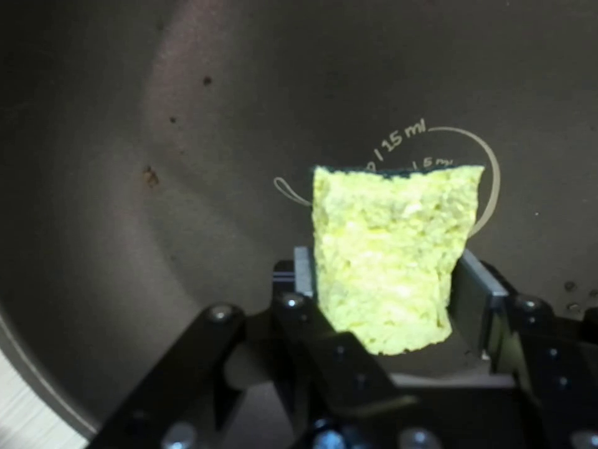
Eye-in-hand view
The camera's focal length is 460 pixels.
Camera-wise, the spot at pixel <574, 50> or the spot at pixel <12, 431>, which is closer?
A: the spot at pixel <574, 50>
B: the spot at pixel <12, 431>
A

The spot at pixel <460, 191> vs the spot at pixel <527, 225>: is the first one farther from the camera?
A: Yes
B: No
B

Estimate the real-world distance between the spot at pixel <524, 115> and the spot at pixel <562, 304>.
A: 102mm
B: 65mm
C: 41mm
A

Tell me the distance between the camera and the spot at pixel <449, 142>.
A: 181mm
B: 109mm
A

